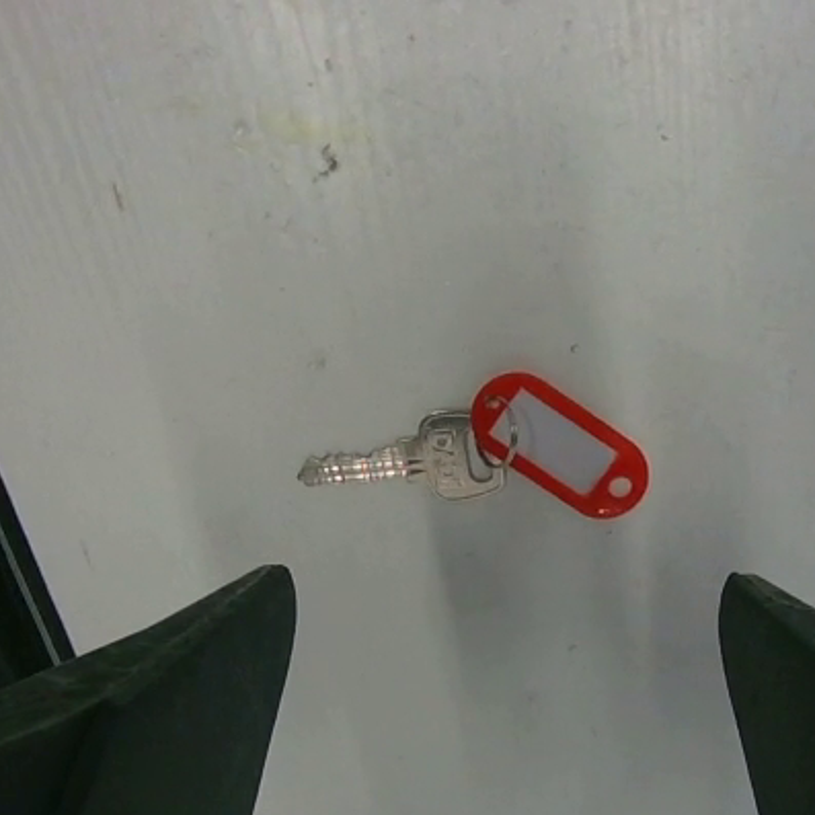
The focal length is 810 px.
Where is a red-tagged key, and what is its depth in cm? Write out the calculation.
Position in the image: (528, 421)
Opposite edges: (479, 392), (639, 499)
Size in the image = √((639 - 479)² + (499 - 392)²) = 192 px
True size ≈ 4.9 cm
Distance from the camera = focal length · true size / size in the image = 810 · 4.9 / 192 = 20.7 cm
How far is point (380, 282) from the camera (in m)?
0.189
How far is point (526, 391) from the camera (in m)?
0.196
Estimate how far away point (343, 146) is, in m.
0.178
